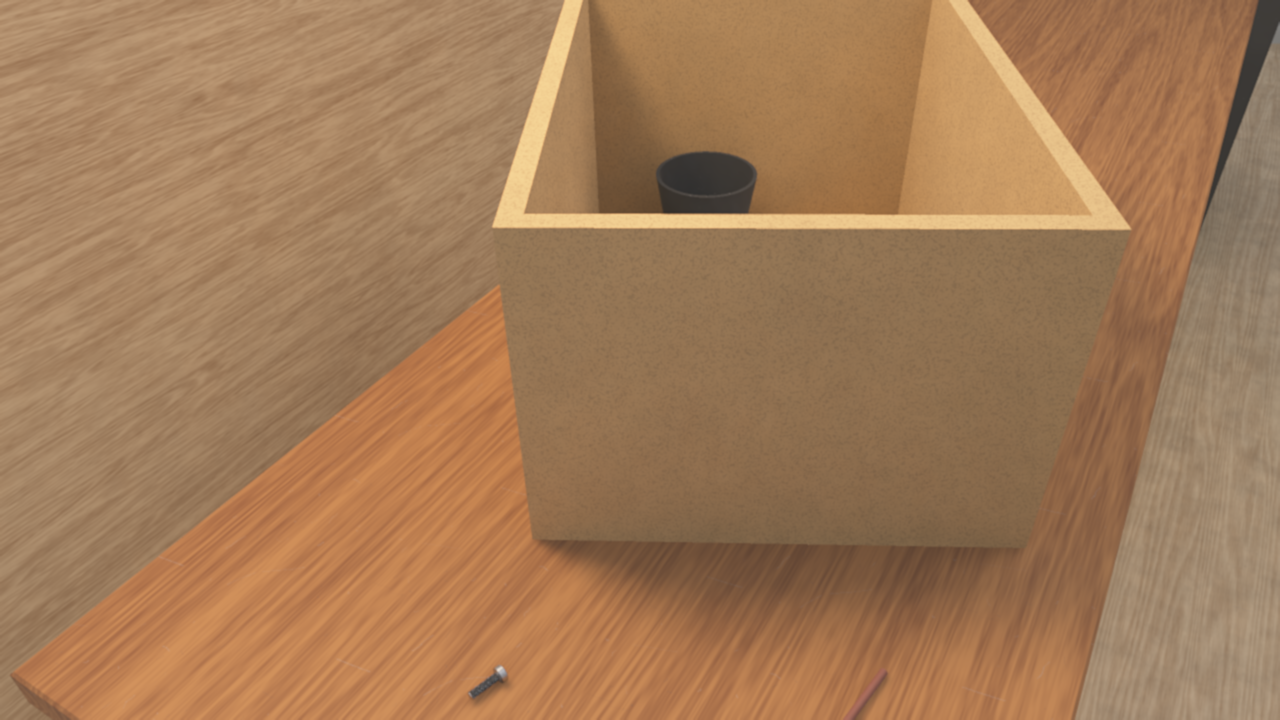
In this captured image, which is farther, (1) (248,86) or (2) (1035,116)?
(1) (248,86)

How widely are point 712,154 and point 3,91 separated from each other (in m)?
0.520

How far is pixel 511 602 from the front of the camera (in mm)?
561

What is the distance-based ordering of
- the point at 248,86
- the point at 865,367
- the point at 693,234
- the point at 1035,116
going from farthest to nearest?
1. the point at 248,86
2. the point at 1035,116
3. the point at 865,367
4. the point at 693,234

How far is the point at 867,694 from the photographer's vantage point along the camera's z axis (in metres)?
0.504

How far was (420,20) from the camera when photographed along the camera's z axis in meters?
0.945

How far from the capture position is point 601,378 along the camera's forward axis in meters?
0.519

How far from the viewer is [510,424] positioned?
685 mm

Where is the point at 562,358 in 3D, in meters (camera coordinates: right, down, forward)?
(-0.041, -0.001, 0.512)

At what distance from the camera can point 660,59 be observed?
80.5 centimetres

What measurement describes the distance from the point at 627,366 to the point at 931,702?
0.236 meters

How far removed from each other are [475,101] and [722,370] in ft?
2.139

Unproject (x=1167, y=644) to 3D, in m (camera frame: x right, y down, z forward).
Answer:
(0.861, 0.464, 1.583)

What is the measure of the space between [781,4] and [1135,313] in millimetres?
376

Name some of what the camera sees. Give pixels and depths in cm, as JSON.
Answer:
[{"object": "bolt", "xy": [488, 682], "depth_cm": 51.1}]

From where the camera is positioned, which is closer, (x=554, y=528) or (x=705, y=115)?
(x=554, y=528)

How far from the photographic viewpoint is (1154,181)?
3.126ft

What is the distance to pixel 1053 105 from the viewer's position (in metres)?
1.102
